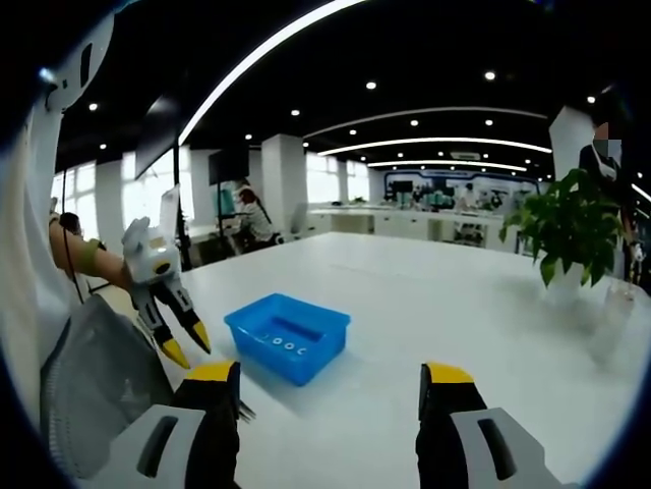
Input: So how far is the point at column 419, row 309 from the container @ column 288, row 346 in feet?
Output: about 0.9 ft
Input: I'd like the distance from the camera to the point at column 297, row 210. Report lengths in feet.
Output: about 8.2 ft
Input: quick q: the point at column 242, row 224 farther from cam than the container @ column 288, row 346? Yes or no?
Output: yes
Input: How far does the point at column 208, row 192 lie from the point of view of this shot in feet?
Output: about 12.6 ft
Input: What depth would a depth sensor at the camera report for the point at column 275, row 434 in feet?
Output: about 0.5 ft
